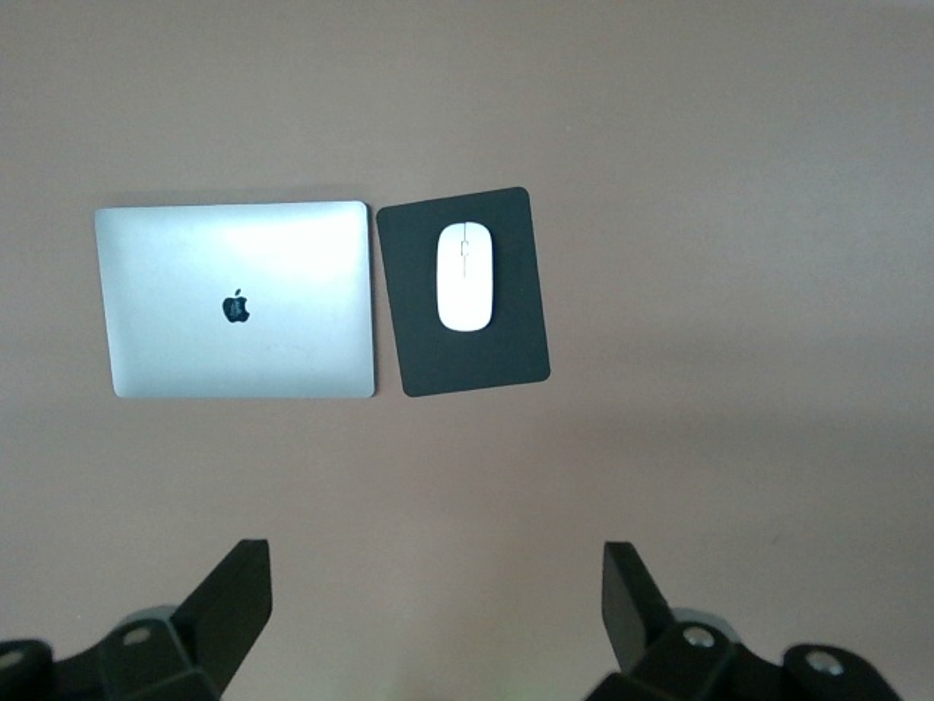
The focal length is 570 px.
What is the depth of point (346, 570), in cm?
66.6
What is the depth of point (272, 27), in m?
0.58
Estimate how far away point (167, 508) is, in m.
0.67
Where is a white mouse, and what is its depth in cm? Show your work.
Position in the image: (464, 244)
Edges: (464, 222), (464, 330)
Size in pixels = 330 − 222 = 108 px
Actual size ≈ 11.3 cm
Depth = focal length × actual size ÷ size in pixels = 570 × 11.3 ÷ 108 = 59.6 cm
